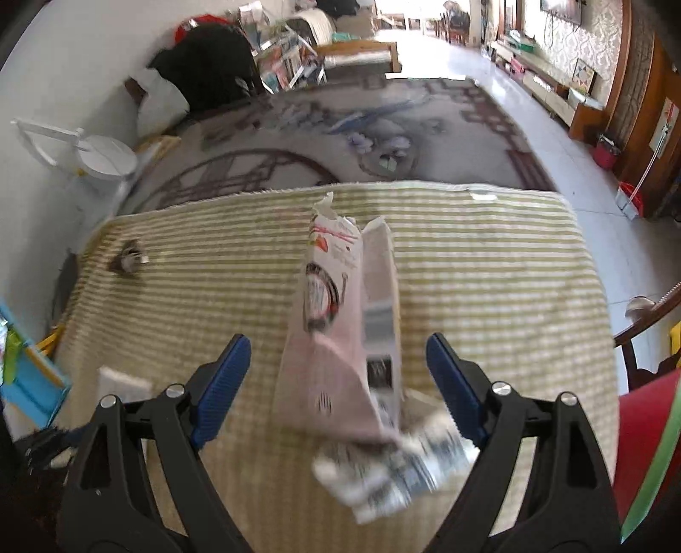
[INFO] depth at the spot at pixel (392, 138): 30 centimeters
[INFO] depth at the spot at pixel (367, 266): 18 centimeters
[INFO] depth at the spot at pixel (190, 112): 52 centimeters
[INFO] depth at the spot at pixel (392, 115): 34 centimeters
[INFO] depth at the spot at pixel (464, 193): 24 centimeters
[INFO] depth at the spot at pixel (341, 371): 13 centimeters
